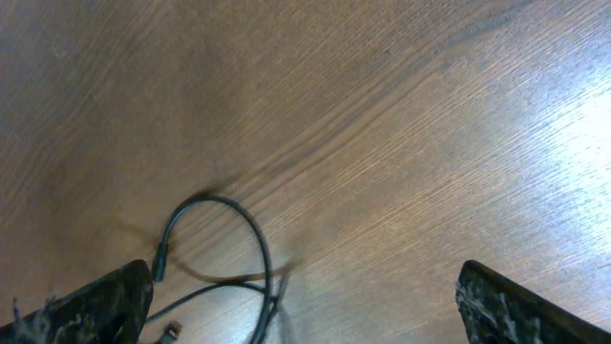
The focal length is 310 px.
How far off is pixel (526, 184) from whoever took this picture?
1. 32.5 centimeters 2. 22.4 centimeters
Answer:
2. 22.4 centimeters
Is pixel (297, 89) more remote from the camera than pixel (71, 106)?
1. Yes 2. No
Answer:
2. No
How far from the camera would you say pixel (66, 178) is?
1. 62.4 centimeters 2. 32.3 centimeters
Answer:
2. 32.3 centimeters
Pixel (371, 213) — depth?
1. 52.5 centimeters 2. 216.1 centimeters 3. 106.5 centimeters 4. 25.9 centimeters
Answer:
4. 25.9 centimeters
